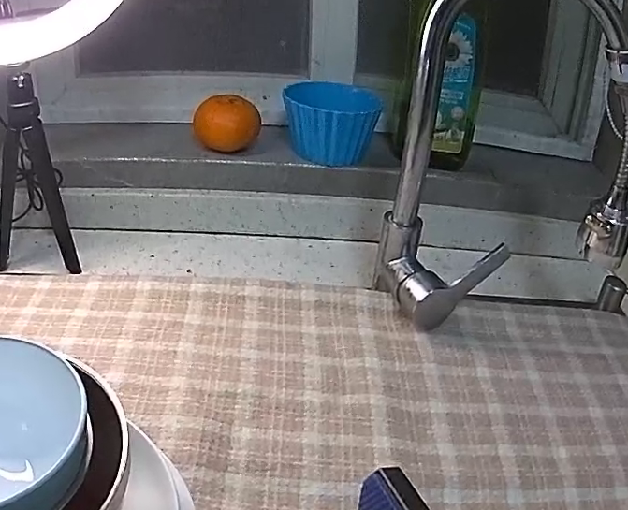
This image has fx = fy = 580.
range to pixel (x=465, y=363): 47 cm
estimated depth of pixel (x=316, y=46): 69 cm
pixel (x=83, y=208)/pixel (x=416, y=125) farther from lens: pixel (x=83, y=208)
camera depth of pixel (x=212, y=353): 44 cm
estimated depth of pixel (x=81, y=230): 63 cm
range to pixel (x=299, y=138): 63 cm
